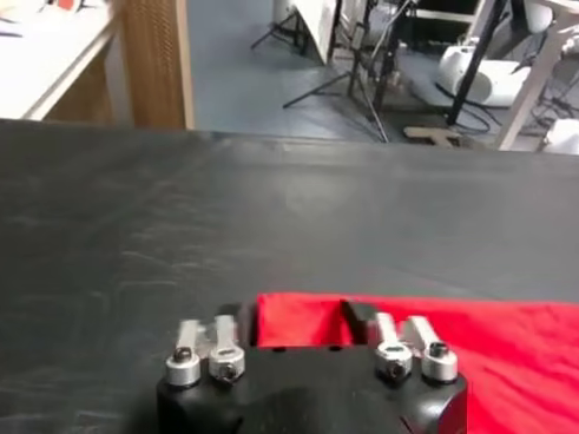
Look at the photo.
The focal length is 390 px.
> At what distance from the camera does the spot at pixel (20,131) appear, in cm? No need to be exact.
about 33 centimetres
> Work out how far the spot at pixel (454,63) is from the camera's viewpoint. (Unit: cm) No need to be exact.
about 260 centimetres
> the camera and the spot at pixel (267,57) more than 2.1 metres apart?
yes
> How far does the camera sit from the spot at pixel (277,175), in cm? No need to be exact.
about 33 centimetres
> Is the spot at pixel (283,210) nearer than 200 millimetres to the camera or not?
no
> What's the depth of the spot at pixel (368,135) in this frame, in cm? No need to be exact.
about 211 centimetres
